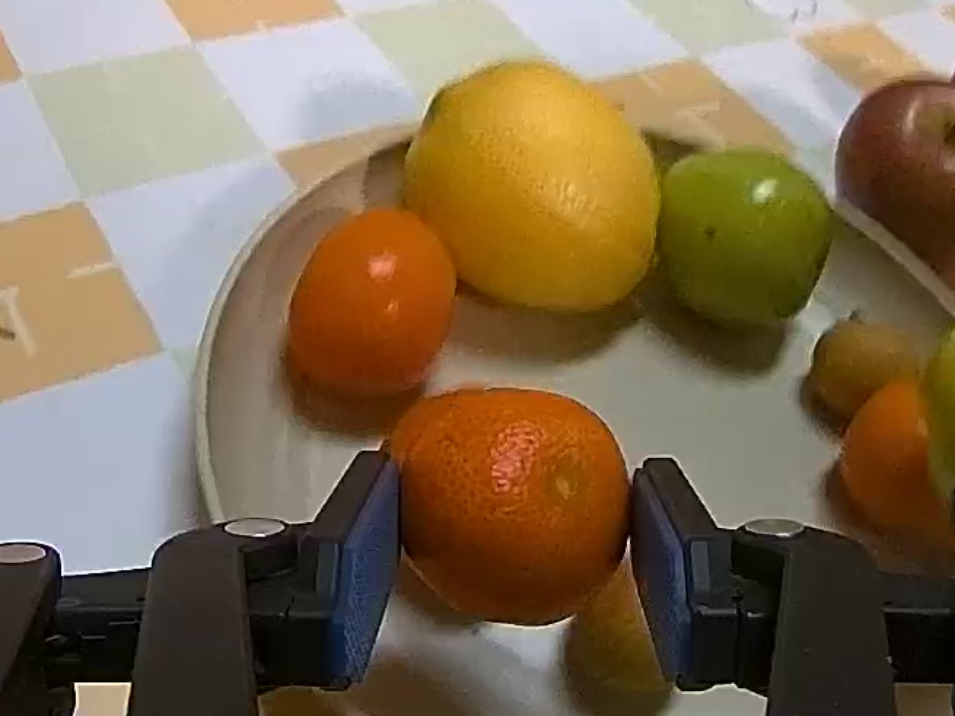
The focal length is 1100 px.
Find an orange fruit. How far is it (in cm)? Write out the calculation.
Position in the image: (369, 304)
Opposite edges: (295, 286), (450, 333)
Size in the image = √((450 - 295)² + (333 - 286)²) = 162 px
Physical size ≈ 3.5 cm
Distance = focal length · physical size / size in the image = 1100 · 3.5 / 162 = 23.8 cm
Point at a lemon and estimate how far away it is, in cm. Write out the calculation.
Position in the image: (532, 184)
Opposite edges: (403, 169), (660, 203)
Size in the image = √((660 - 403)² + (203 - 169)²) = 259 px
Physical size ≈ 6.1 cm
Distance = focal length · physical size / size in the image = 1100 · 6.1 / 259 = 25.9 cm
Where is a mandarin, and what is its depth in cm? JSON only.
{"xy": [508, 499], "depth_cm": 14.4}
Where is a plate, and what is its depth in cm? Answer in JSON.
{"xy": [241, 347], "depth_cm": 22.6}
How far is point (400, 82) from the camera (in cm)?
33.7
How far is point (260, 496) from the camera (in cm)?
20.6
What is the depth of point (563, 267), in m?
0.249
